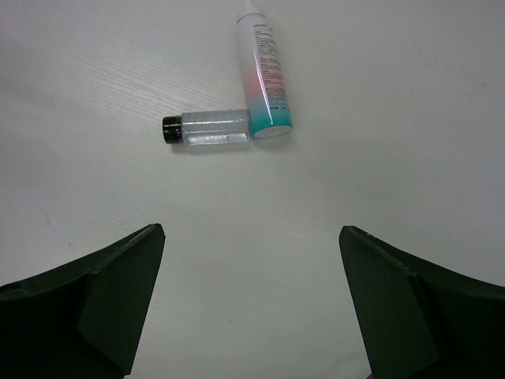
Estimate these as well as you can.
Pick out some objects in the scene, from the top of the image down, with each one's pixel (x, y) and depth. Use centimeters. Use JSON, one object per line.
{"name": "white teal spray bottle", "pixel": [268, 109], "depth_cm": 31.3}
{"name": "clear bottle black cap", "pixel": [172, 130], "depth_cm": 32.0}

